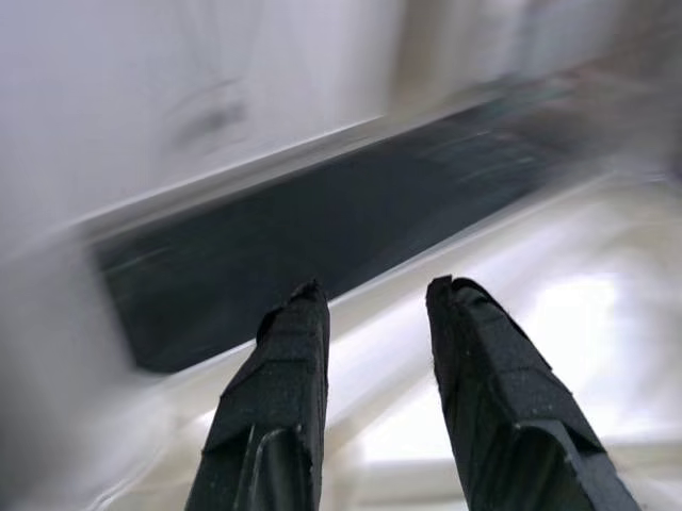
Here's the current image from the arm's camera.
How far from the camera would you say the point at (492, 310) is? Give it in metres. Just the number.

0.079

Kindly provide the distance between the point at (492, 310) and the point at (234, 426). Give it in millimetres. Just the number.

49

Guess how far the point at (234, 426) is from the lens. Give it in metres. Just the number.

0.060

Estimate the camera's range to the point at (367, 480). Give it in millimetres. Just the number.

184

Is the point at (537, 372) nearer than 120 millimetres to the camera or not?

Yes.

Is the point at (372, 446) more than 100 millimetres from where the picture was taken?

Yes.

